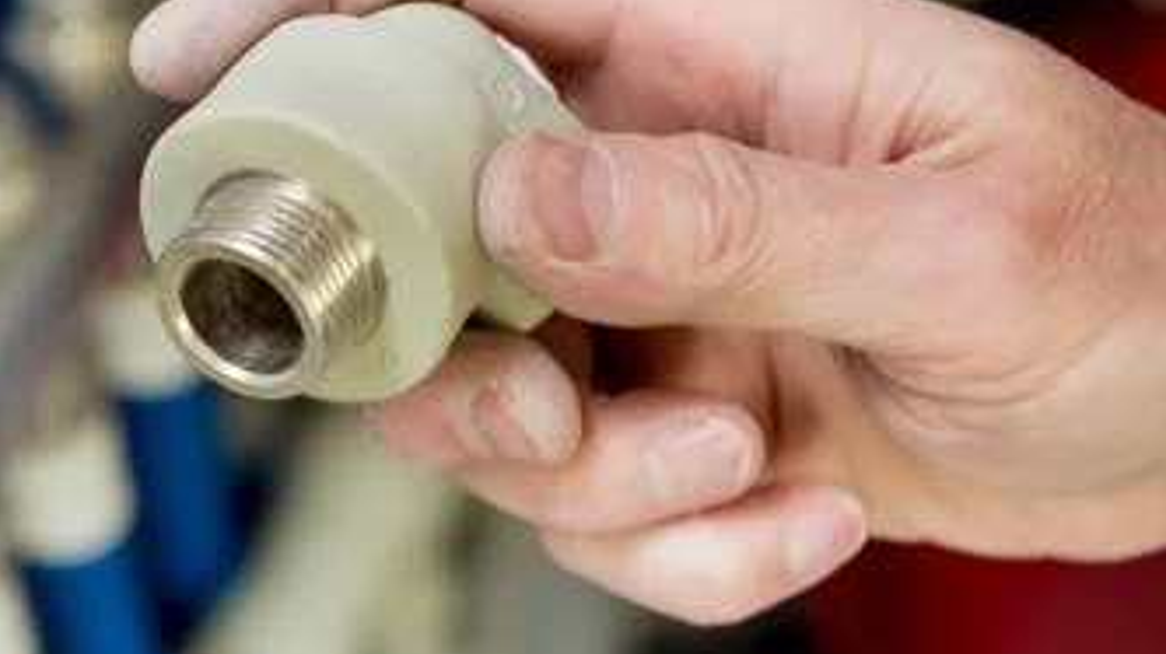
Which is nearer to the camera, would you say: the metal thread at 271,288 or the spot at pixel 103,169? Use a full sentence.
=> Comparing the metal thread at 271,288 and the spot at pixel 103,169, the smaller distance from the camera belongs to the metal thread at 271,288.
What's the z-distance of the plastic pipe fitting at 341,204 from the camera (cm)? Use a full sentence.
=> Measured from the camera, the plastic pipe fitting at 341,204 is 45.9 centimeters away.
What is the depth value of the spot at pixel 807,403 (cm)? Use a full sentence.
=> Looking through the camera, the spot at pixel 807,403 is about 57.4 centimeters away.
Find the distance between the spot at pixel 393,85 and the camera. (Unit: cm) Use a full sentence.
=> The image puts the spot at pixel 393,85 at a depth of 46.6 centimeters.
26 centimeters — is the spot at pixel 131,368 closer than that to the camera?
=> no
